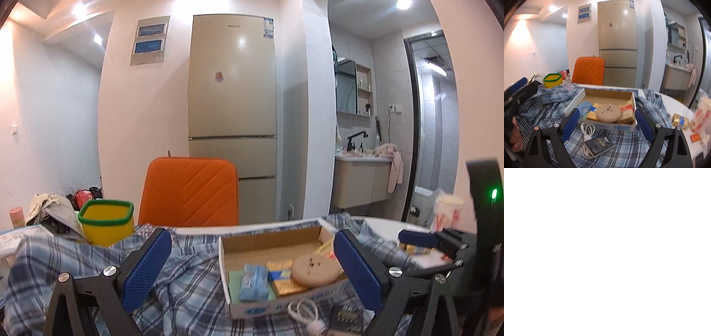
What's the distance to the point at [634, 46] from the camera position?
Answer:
Its depth is about 89.5 cm.
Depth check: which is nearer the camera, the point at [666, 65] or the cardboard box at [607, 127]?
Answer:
The cardboard box at [607, 127] is in front.
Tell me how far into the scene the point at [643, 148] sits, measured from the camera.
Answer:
Roughly 15.1 cm.
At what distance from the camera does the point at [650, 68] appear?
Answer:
106.5 cm, roughly.
